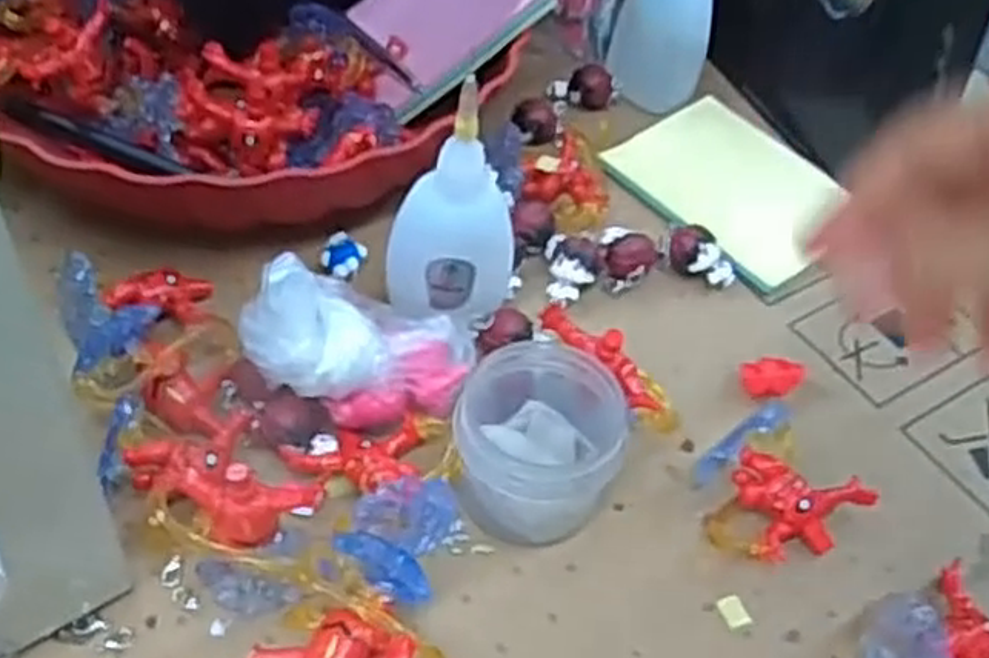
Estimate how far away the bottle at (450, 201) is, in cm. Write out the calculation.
Edges: (472, 75), (440, 314)
Physical size ≈ 8.4 cm
Apparent size = √((472 − 440)² + (314 − 75)²) = 241 px
Focal length ≈ 1060 px
Distance from the camera = focal length × physical size ÷ apparent size = 1060 × 8.4 ÷ 241 = 36.9 cm
